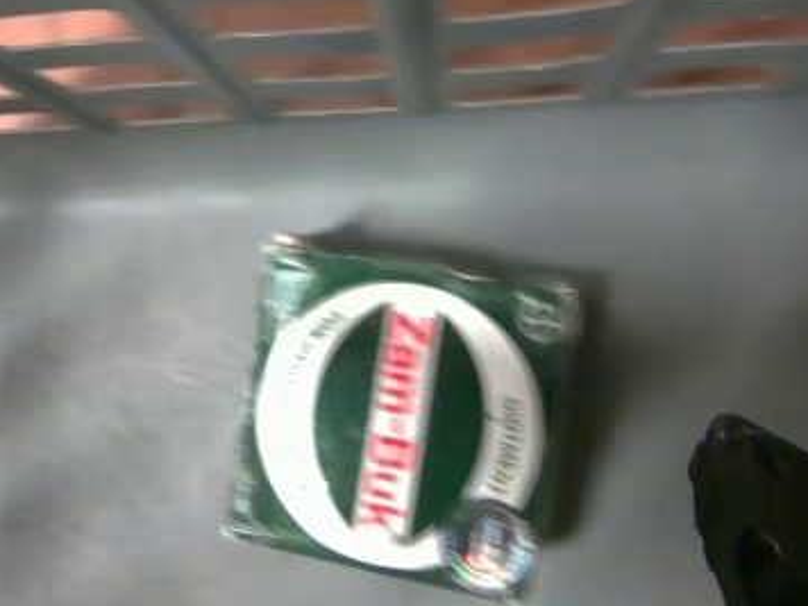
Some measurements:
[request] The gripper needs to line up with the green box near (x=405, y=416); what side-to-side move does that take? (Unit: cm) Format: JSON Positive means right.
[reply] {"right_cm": 1.6}
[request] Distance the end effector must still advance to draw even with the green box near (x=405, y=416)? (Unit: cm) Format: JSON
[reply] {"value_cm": 4.1}
